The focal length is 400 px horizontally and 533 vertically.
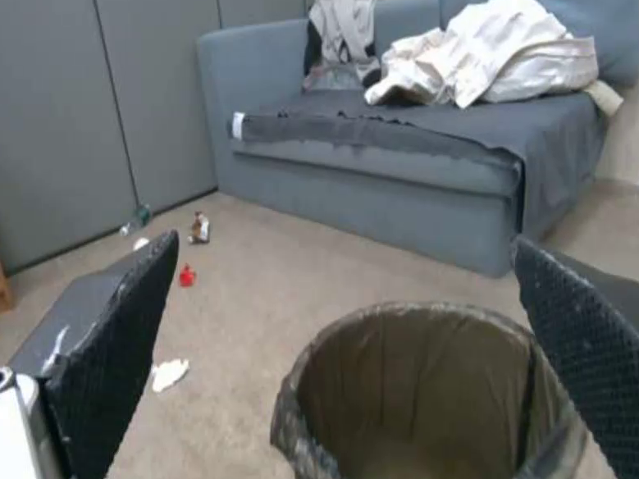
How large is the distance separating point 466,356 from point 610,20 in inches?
47.90

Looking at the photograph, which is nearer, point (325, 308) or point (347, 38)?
point (325, 308)

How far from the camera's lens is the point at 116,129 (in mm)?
1684

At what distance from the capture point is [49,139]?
1.521 m

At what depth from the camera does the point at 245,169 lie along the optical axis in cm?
176.9

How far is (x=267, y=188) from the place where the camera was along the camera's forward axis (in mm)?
1676

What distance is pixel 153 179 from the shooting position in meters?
1.827

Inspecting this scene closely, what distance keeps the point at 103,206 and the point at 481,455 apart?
1.687 meters

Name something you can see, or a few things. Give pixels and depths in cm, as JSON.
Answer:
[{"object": "trash can", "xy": [431, 406], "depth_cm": 50.2}]

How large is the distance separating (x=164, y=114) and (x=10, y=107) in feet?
1.912

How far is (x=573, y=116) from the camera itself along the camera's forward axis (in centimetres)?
109.6

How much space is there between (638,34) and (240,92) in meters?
1.420

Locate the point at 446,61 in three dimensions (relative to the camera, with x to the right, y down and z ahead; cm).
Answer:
(39.8, -41.6, 128.6)

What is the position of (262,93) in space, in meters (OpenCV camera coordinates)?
(-0.266, -0.505, 1.867)

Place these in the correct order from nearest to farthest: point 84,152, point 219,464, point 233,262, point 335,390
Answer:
point 335,390, point 219,464, point 233,262, point 84,152

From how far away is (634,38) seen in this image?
1266mm

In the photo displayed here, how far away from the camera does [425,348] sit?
483mm

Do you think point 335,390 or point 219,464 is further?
point 219,464
